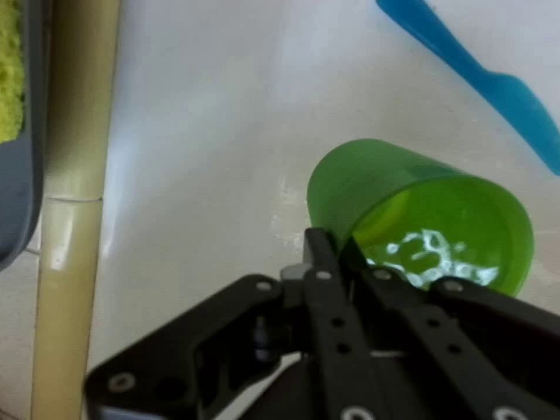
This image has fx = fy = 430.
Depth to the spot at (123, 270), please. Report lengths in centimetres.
23.4
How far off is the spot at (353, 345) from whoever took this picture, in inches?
3.6
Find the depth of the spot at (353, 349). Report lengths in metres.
0.090
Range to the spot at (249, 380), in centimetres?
11.6
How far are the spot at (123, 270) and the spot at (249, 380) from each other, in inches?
5.6
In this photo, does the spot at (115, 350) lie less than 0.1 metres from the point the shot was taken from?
No.
